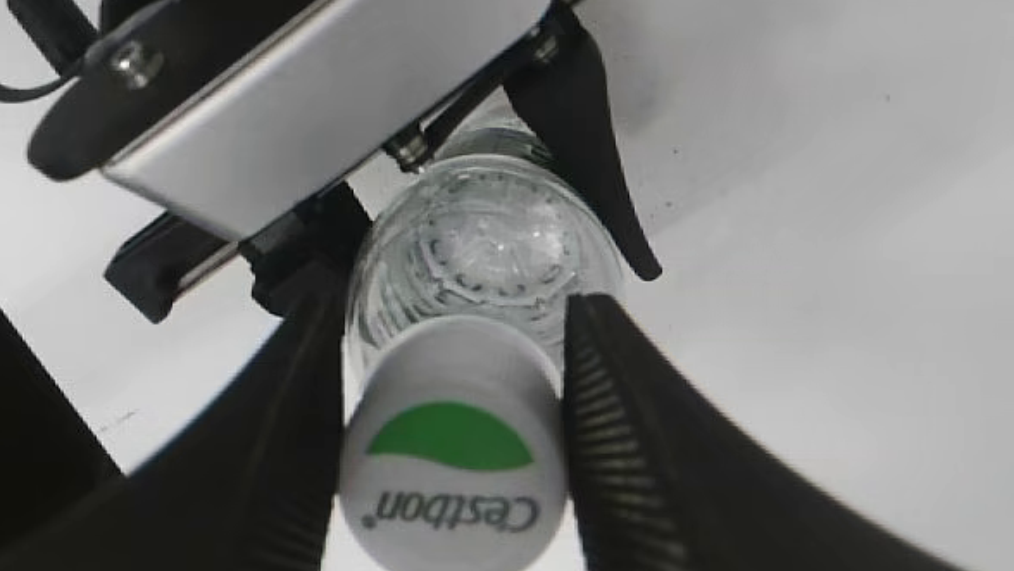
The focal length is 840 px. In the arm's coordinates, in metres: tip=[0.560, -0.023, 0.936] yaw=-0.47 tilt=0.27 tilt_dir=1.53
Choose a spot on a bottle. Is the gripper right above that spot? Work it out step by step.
Bottle: at (471, 264)
Where the gripper would land: (458, 359)
Error right in the picture ~ -0.002 m
Error up in the picture ~ 0.000 m
Picture right, in the arm's axes = (cos(yaw), sin(yaw)) = (cos(-0.47), sin(-0.47)) = (0.892, -0.453)
Picture up, in the arm's axes = (-sin(yaw), cos(yaw)) = (0.453, 0.892)
Move = error right * picture right + error up * picture up = -0.002 * (0.892, -0.453) + 0.000 * (0.453, 0.892) = (-0.002, 0.001) m
Goal = tip + move = (0.560, -0.023) + (-0.002, 0.001) = (0.558, -0.022) m
Length of the move = sqrt((-0.002)**2 + 0.001**2) = 0.002 m
Lined up (within 0.02 m)? 0.002 < 0.02, so yes
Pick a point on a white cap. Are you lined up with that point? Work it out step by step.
White cap: at (452, 471)
Where the gripper would land: (458, 359)
Error right in the picture ~ 0.001 m
Error up in the picture ~ -0.008 m
Picture right, in the arm's axes = (cos(yaw), sin(yaw)) = (cos(-0.47), sin(-0.47)) = (0.892, -0.453)
Picture up, in the arm's axes = (-sin(yaw), cos(yaw)) = (0.453, 0.892)
Move = error right * picture right + error up * picture up = 0.001 * (0.892, -0.453) + (-0.008) * (0.453, 0.892) = (-0.003, -0.008) m
Goal = tip + move = (0.560, -0.023) + (-0.003, -0.008) = (0.557, -0.031) m
Length of the move = sqrt((-0.003)**2 + (-0.008)**2) = 0.009 m
Lined up (within 0.02 m)? 0.009 < 0.02, so yes
